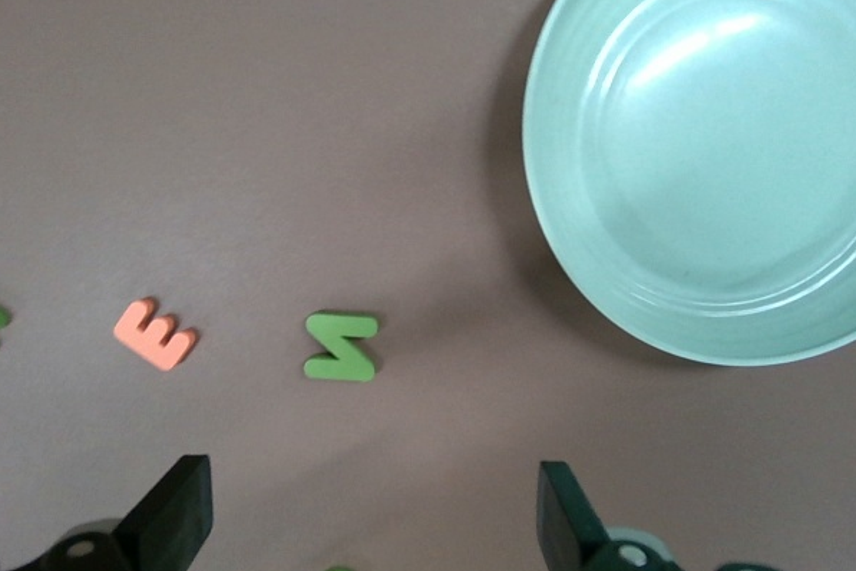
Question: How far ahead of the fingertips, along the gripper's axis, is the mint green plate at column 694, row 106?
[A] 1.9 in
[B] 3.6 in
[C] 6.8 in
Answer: [B]

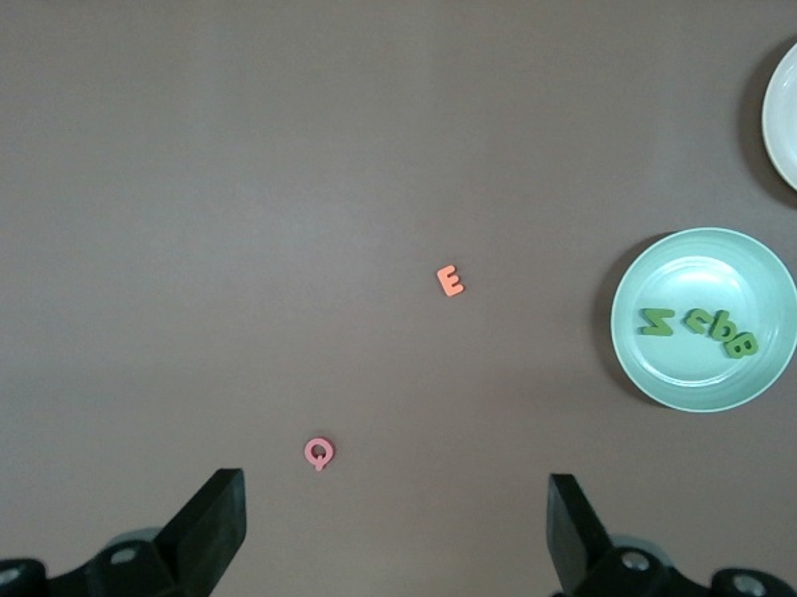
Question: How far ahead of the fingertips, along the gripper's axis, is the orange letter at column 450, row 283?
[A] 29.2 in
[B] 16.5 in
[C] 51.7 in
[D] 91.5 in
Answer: [B]

